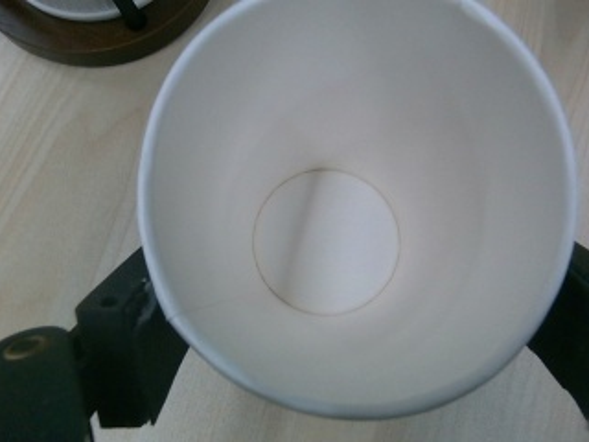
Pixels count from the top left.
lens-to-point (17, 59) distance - 6.8 in
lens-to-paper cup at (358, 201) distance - 5.8 in
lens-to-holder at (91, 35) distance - 6.4 in
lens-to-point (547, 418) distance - 5.7 in
